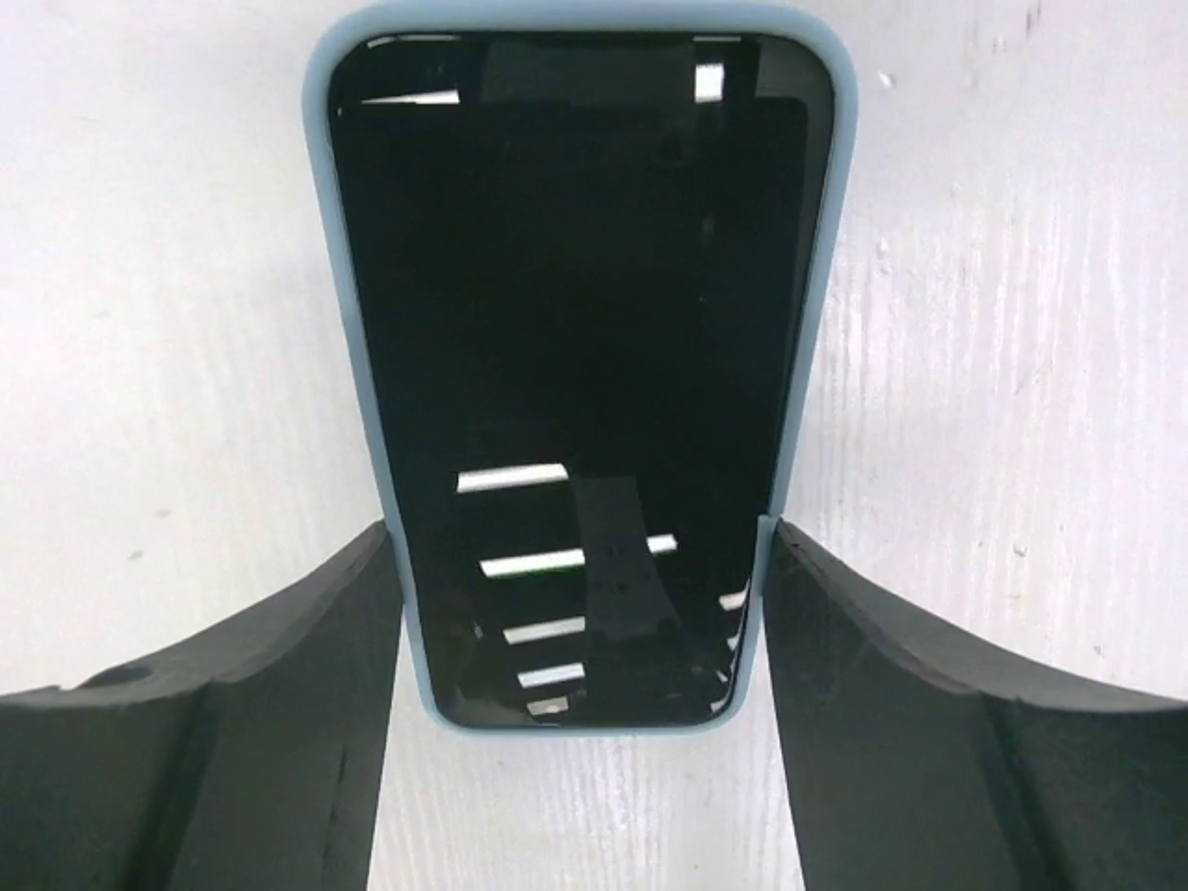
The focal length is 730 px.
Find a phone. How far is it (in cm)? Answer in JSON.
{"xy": [580, 353], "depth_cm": 11.4}
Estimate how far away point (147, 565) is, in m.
0.20
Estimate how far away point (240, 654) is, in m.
0.08
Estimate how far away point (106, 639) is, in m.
0.21
